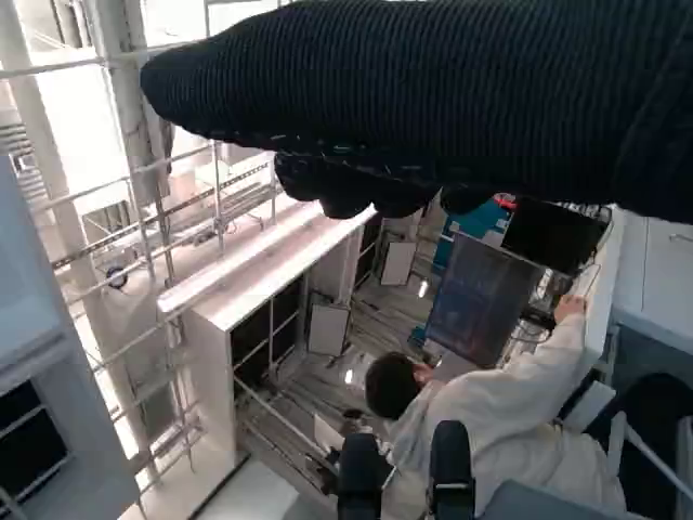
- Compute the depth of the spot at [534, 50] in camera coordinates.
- 6.1 centimeters
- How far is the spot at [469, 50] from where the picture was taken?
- 6.4 centimeters
